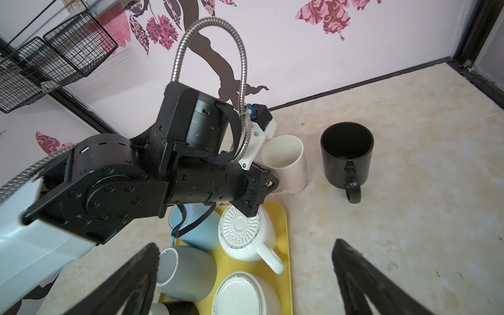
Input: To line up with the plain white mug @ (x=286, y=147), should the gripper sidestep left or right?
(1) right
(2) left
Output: 1
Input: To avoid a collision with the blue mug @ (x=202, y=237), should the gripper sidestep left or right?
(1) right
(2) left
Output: 1
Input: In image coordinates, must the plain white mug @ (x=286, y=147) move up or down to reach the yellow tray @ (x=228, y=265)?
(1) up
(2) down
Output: 2
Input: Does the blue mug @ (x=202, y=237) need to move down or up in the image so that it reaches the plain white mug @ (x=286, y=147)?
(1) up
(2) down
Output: 1
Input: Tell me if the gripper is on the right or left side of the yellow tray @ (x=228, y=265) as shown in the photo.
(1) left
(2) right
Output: 2
